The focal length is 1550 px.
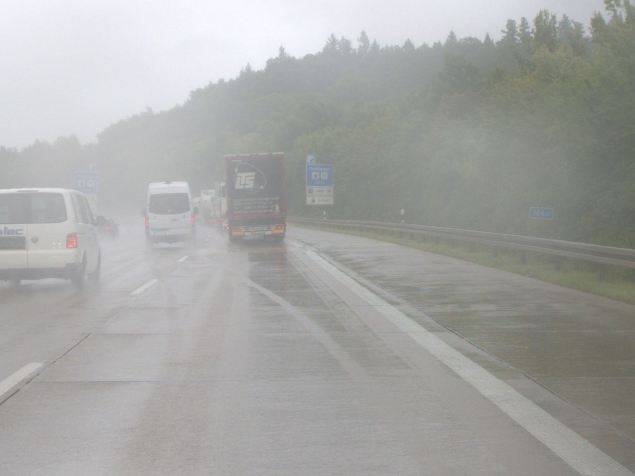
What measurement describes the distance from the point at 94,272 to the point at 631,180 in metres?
22.2

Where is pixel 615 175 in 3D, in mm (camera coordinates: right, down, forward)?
(8793, -1834, 45877)

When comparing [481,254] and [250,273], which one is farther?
[250,273]

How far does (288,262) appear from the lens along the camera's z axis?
220 ft

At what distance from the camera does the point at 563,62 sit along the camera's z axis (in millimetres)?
63757

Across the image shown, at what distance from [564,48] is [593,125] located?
14621 millimetres

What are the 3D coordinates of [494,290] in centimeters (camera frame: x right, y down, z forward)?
(414, 122, 3633)

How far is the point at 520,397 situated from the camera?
41.5 ft

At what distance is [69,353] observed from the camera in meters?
27.2

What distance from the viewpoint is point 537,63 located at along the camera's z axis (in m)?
69.6

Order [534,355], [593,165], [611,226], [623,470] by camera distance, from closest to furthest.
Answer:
[623,470], [534,355], [611,226], [593,165]

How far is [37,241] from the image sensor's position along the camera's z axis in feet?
89.1

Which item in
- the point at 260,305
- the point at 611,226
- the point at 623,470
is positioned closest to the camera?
the point at 623,470

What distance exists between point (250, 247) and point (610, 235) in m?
25.3

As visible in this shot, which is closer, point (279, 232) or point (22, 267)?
point (22, 267)

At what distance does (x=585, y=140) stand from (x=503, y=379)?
35042mm

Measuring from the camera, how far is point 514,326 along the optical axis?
36032mm

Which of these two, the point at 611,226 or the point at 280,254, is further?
the point at 280,254

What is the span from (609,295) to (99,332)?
8.81 meters

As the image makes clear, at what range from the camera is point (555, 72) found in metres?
64.0

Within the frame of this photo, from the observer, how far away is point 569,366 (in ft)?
118

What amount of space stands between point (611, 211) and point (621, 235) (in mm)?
1564

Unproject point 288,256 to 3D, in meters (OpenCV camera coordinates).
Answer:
(-1.26, 0.79, 67.16)
